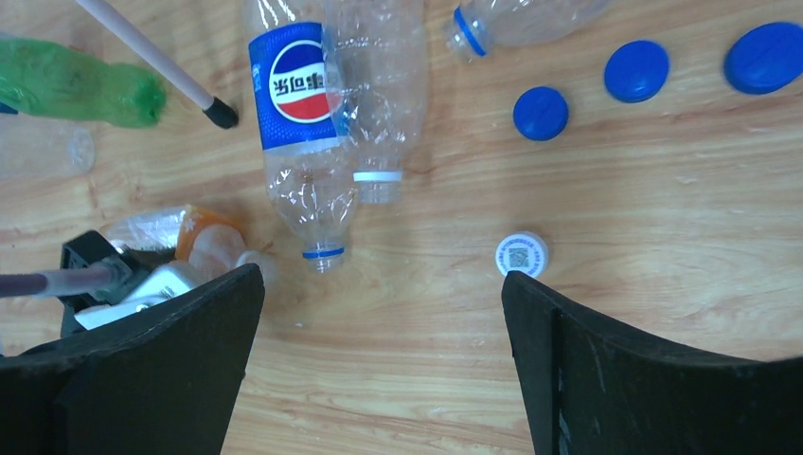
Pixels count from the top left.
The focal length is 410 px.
### Pushing the white cap at (522, 254) rightward: does that bring it nearer the image centre?
1: no
2: yes
1

### Which way should the wrist shift in the image, left or right, to go from hovering above the uncapped Pepsi bottle at (293, 85) to hovering above the white cap at (522, 254)?
1: right
2: left
1

